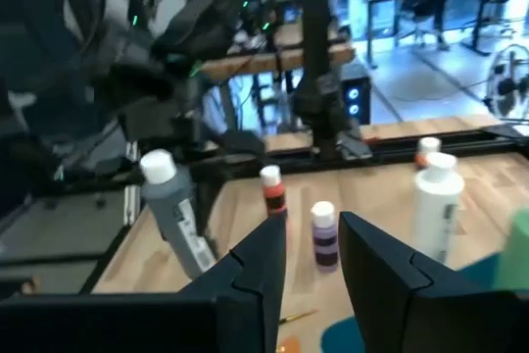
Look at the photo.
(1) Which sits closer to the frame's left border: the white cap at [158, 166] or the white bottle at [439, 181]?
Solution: The white cap
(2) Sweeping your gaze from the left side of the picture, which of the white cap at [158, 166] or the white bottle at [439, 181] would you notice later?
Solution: The white bottle
